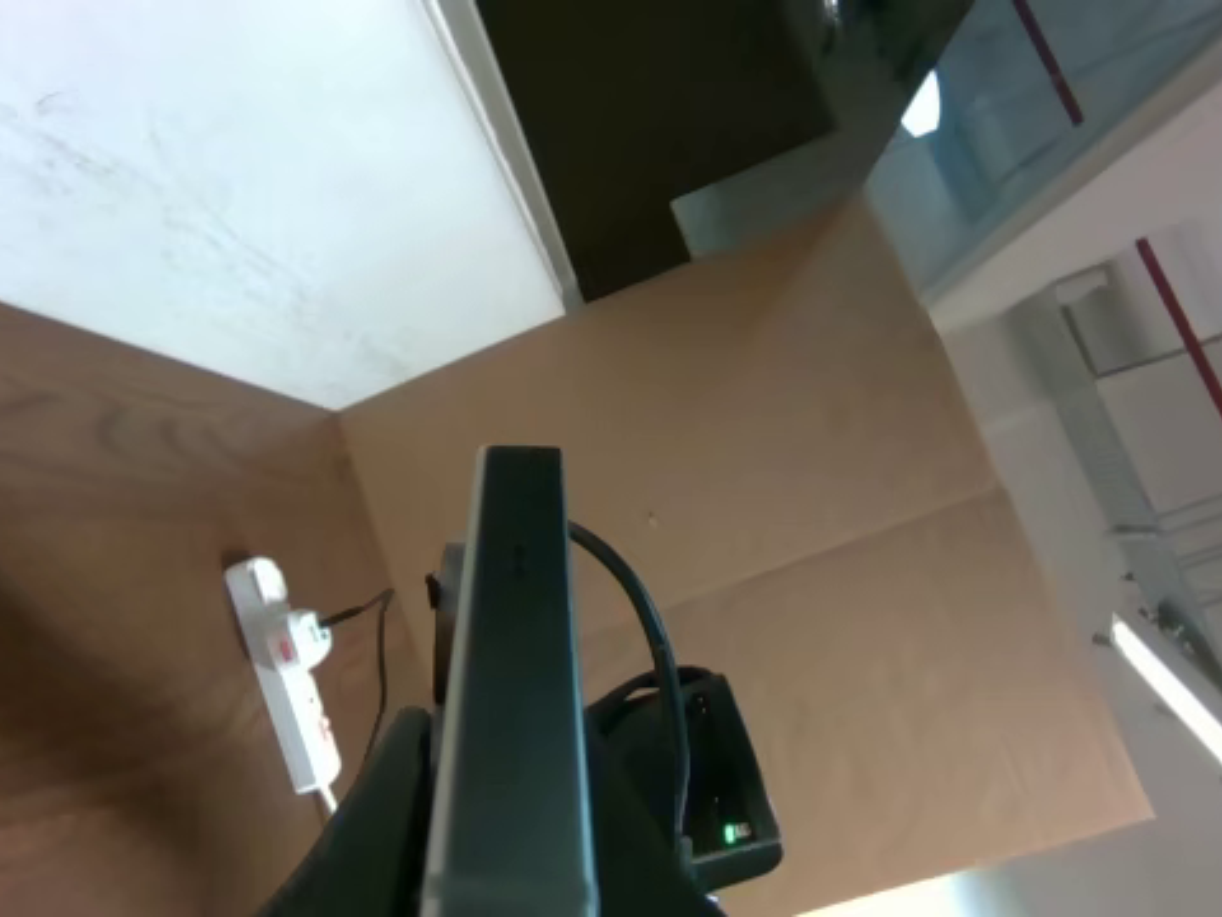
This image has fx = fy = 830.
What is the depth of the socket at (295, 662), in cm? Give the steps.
True size: about 20.9 cm
Endpoints: (259, 557), (335, 778)
Size in the image = sqrt((335 - 259)^2 + (778 - 557)^2) = 234 px
Depth = focal length * true size / size in the image = 830 * 20.9 / 234 = 74.1 cm
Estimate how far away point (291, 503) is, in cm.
93.7
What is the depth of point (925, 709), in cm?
97.4
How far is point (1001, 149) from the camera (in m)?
2.46
